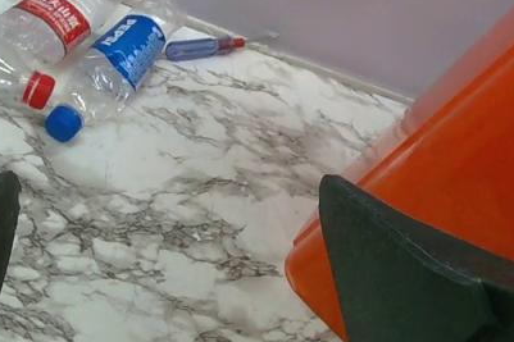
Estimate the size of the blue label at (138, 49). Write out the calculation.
Real size: about 5.7 cm
Edge pixels: (115, 26), (153, 64)
Size in the image = sqrt((153 - 115)^2 + (64 - 26)^2) = 54 px
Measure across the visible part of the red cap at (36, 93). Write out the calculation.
Real size: about 3.2 cm
Edge pixels: (30, 106), (46, 74)
Size in the image = sqrt((46 - 30)^2 + (106 - 74)^2) = 36 px
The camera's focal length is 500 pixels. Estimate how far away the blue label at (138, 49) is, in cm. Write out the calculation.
Depth = focal length * real size / size in the image = 500 * 5.7 / 54 = 52.8 cm
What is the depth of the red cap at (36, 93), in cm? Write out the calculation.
Depth = focal length * real size / size in the image = 500 * 3.2 / 36 = 44.4 cm
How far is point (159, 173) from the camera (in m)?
0.498
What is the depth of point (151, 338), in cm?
39.4
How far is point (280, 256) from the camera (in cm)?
49.7
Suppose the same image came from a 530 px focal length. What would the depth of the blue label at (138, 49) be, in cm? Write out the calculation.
Depth = focal length * real size / size in the image = 530 * 5.7 / 54 = 55.9 cm
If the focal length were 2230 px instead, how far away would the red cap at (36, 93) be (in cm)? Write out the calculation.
Depth = focal length * real size / size in the image = 2230 * 3.2 / 36 = 198.2 cm
